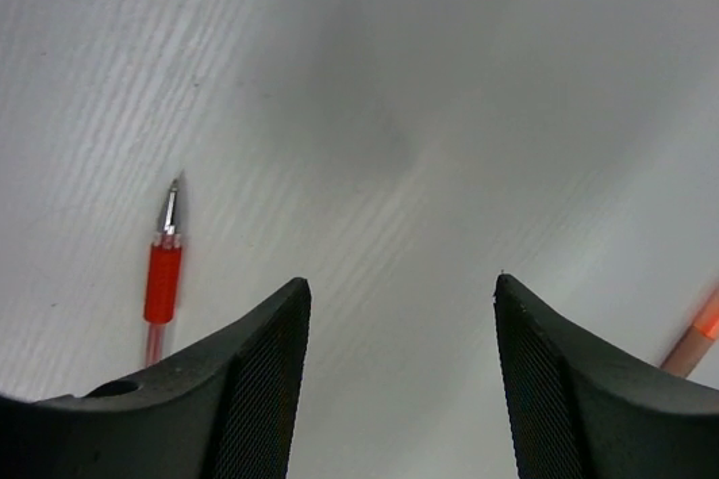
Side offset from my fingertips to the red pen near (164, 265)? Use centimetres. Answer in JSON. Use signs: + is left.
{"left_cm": 8.4}
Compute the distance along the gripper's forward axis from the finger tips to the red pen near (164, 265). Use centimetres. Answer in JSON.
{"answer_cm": 2.6}
